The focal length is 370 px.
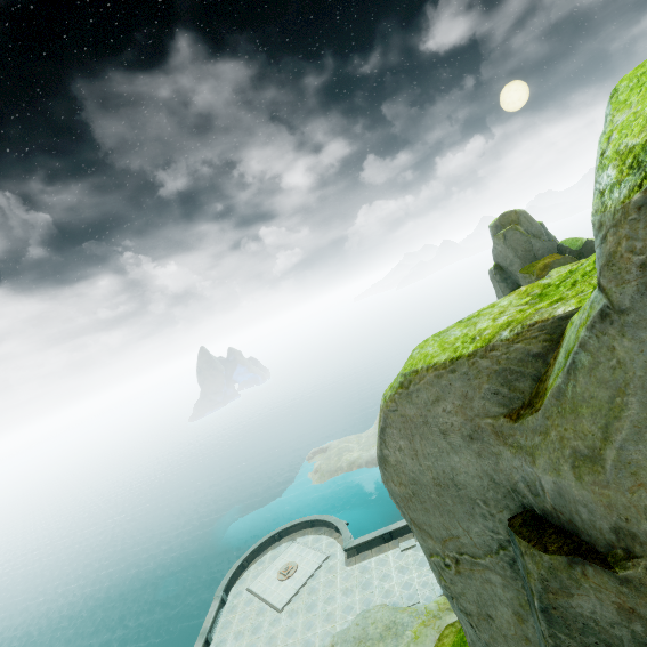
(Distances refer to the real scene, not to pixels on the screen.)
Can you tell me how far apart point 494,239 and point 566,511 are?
79.9 feet

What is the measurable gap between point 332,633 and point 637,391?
99.4 feet

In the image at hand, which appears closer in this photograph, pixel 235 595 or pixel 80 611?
pixel 235 595

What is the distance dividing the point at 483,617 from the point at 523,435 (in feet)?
6.35

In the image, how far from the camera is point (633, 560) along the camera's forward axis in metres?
1.57

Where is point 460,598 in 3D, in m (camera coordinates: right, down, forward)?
(1.19, 2.39, 3.10)

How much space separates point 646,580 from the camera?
1539 millimetres

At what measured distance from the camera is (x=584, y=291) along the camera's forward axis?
7.08 ft

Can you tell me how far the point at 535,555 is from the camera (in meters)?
1.98

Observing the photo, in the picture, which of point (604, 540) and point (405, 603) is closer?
point (604, 540)

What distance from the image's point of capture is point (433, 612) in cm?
2165

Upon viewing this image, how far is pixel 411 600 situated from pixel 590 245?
80.6 ft

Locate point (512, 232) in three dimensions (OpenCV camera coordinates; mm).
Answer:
(11749, -5610, 22222)

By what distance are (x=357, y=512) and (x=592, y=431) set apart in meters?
62.9

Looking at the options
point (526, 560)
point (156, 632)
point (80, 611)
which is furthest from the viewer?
point (80, 611)

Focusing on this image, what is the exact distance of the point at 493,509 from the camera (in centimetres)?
257

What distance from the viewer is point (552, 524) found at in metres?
2.06

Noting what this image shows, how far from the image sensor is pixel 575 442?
1.77m

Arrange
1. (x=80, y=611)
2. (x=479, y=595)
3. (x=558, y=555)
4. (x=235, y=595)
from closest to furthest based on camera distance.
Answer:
(x=558, y=555), (x=479, y=595), (x=235, y=595), (x=80, y=611)

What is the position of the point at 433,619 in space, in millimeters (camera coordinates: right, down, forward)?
(6520, 17535, 21175)

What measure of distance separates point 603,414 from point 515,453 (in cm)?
74

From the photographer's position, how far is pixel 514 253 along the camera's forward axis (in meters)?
22.3

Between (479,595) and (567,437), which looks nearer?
(567,437)
